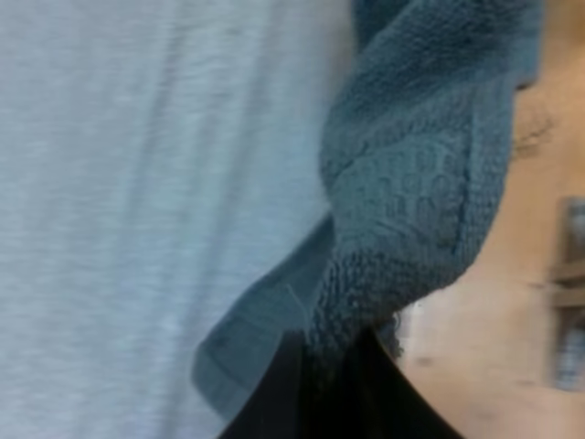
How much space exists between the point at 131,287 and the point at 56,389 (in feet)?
0.289

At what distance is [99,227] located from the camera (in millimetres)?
412

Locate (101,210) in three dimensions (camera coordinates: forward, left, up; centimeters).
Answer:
(41.3, 15.0, 1.4)

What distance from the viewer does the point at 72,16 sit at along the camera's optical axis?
0.435m

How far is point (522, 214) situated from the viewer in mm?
403

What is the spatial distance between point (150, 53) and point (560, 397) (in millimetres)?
387

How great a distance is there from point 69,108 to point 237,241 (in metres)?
0.164

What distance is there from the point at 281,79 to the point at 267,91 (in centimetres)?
1.4

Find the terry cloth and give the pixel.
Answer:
(410, 202)

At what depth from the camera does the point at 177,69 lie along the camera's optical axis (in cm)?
42.7

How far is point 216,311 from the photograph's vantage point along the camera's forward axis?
0.402 metres

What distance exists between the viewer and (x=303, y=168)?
0.414 meters

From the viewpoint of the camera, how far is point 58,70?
42.9 centimetres

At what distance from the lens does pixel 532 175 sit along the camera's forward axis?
0.407m

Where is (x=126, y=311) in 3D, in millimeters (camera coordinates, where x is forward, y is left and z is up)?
(404, 128, -59)
